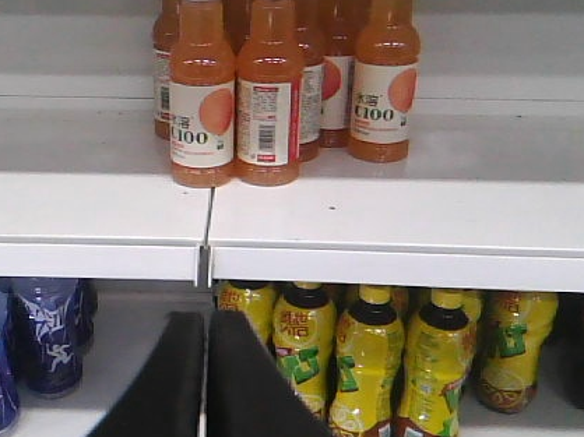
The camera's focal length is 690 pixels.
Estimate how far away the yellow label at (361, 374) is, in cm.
67.7
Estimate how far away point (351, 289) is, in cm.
70.5
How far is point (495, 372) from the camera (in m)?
0.778
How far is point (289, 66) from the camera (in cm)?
63.2
